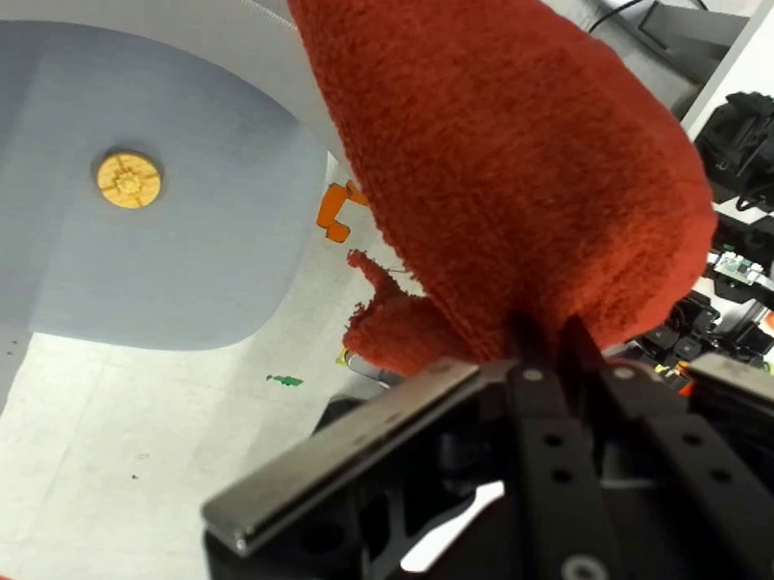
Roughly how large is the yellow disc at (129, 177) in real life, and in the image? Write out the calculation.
Physical size ≈ 7.2 cm
Edges: (129, 152), (129, 208)
Size in the image = 208 - 152 = 56 px
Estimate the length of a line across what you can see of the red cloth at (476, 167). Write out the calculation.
Physical size ≈ 9.8 cm
Edges: (362, 186), (684, 135)
Size in the image = sqrt((684 - 362)^2 + (186 - 135)^2) = 326 px
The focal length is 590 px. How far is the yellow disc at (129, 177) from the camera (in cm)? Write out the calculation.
Depth = focal length * physical size / size in the image = 590 * 7.2 / 56 = 75.9 cm
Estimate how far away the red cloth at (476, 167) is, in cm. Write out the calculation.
Depth = focal length * physical size / size in the image = 590 * 9.8 / 326 = 17.7 cm
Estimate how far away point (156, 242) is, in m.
0.814
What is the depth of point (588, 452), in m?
0.099
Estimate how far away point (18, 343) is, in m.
0.976
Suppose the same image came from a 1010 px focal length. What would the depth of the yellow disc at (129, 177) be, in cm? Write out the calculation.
Depth = focal length * physical size / size in the image = 1010 * 7.2 / 56 = 129.9 cm
